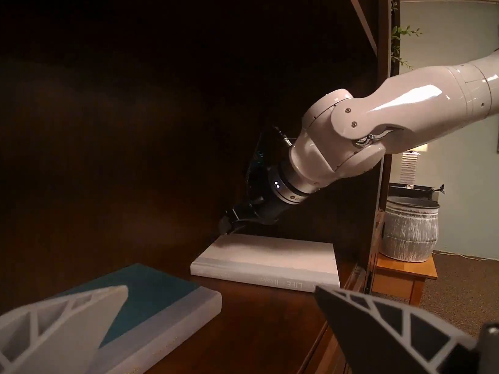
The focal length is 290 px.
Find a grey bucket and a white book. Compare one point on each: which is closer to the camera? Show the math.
Grey bucket: at (410, 235), depth ≈ 129.4 cm
White book: at (243, 258), depth ≈ 52.3 cm
Depths: 52.3 < 129.4
Closer: white book
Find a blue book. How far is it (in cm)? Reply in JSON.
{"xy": [164, 308], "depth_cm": 34.1}
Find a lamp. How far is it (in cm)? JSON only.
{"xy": [410, 163], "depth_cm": 251.5}
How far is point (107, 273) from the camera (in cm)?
42.3
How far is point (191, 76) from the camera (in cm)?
51.5
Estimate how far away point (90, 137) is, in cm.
37.0
